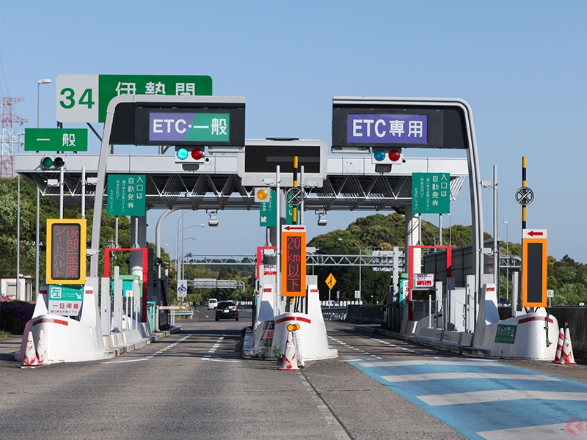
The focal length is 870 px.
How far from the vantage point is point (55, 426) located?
378 inches

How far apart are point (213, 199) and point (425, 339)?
18.4 metres

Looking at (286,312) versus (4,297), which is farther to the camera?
(4,297)

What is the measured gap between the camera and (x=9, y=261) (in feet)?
252

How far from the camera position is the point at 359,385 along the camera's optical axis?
47.0ft

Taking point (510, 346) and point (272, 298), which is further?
point (272, 298)

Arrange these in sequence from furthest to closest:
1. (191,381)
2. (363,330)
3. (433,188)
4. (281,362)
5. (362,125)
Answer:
(363,330) > (433,188) > (362,125) > (281,362) > (191,381)

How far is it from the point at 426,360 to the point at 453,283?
1044 centimetres

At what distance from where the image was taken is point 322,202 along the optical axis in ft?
150

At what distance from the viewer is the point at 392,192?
4523 cm

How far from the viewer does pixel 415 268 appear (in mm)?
45773

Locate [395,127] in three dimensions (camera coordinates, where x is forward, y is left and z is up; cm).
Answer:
(2261, -267, 240)

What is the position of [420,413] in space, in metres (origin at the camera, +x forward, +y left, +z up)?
(10.64, -1.56, -2.38)

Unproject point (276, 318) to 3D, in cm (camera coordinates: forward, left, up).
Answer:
(2034, 39, -232)

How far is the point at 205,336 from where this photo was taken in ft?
124

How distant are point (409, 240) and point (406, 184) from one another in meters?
3.20

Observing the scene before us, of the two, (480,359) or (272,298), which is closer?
(480,359)

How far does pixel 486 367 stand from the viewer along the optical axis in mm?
17911

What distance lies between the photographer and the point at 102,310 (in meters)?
24.9

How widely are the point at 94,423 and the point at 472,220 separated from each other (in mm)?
16310

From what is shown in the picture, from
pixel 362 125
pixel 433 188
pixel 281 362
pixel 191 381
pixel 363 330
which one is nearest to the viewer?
pixel 191 381

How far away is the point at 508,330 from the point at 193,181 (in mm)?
26851

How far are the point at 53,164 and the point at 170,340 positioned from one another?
13.4 m
